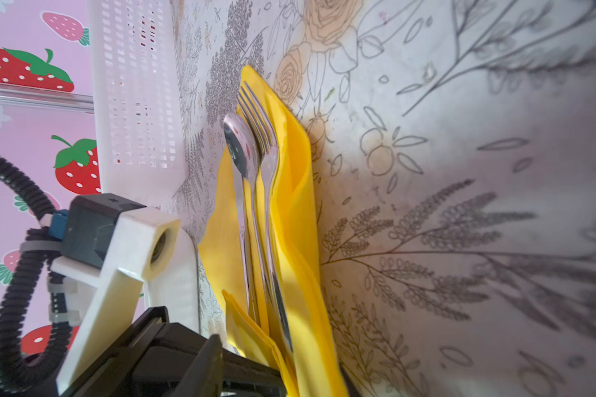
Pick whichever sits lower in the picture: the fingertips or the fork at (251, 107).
The fingertips are lower in the picture.
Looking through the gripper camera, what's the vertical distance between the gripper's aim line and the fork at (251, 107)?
Aligning the fingers with the fork at (251, 107), as seen in the wrist camera, takes a vertical move of 2.9 in up.
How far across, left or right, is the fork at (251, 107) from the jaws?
The left-right offset of the fork at (251, 107) with respect to the end effector is 0.3 in left.
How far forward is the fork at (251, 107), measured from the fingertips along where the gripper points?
The along-axis distance from the fingertips to the fork at (251, 107) works out to 4.3 in.
